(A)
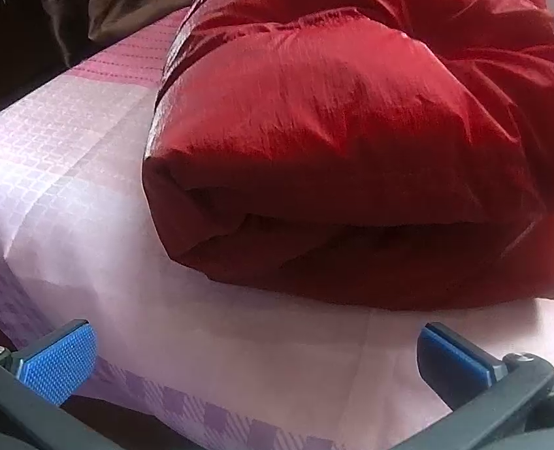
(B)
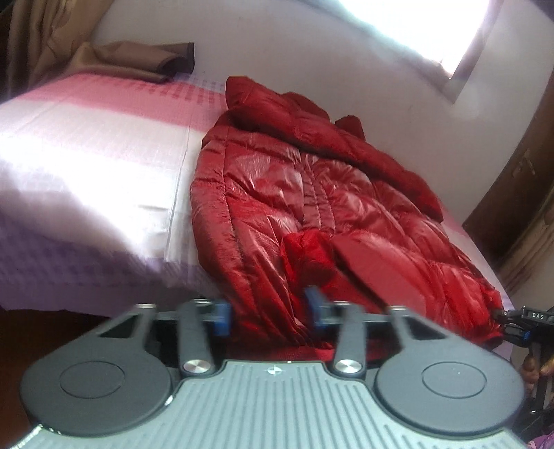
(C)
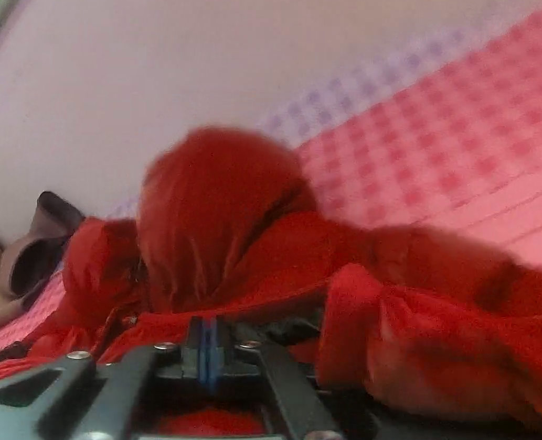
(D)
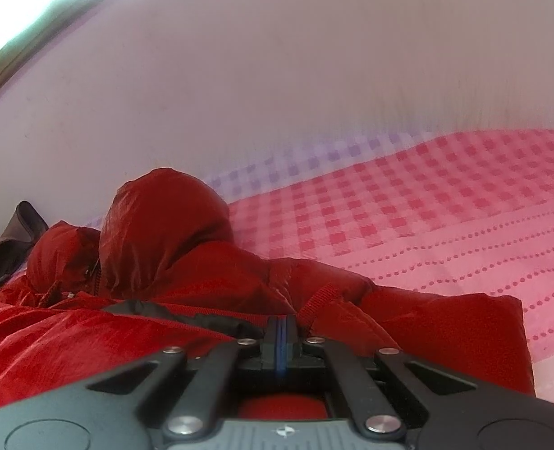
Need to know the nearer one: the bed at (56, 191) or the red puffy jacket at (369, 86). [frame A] The red puffy jacket
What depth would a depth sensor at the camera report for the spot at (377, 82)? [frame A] 19.0 cm
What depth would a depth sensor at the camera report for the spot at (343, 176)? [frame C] 31.4 cm
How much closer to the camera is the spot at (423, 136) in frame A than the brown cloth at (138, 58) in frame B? 25.1 cm
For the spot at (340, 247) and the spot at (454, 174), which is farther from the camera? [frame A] The spot at (340, 247)
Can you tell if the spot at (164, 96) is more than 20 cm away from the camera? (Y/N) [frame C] Y
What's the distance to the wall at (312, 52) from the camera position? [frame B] 62.5 cm
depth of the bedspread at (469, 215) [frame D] 25.7 cm
